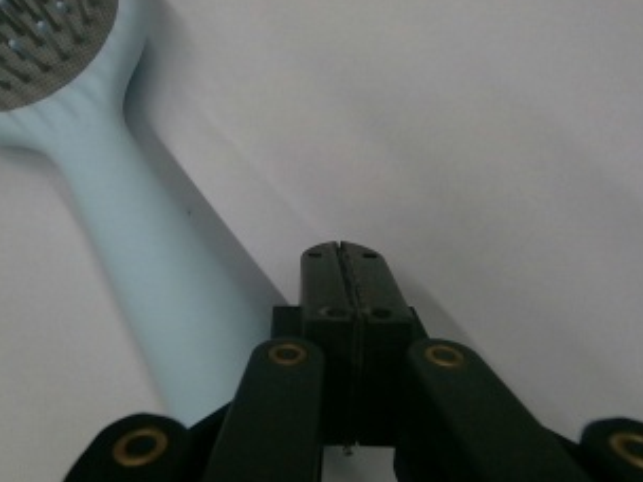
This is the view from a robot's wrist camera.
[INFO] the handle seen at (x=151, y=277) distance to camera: 9.5cm
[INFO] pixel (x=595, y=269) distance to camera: 12.7cm
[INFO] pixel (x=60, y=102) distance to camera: 11.3cm
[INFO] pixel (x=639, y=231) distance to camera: 13.1cm
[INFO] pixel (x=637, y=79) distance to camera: 14.6cm
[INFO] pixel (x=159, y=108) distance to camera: 14.1cm
